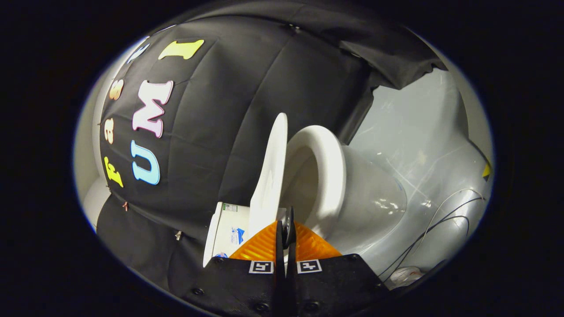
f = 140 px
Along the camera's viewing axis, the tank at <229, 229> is 43.6cm out.
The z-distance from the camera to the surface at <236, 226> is 45.9cm.
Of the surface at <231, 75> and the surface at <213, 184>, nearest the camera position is the surface at <231, 75>.
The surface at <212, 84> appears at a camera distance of 51.3cm.
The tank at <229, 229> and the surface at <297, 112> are 65.0cm apart.
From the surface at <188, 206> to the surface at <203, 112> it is 73.0cm.
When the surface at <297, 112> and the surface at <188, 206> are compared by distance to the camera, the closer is the surface at <297, 112>.
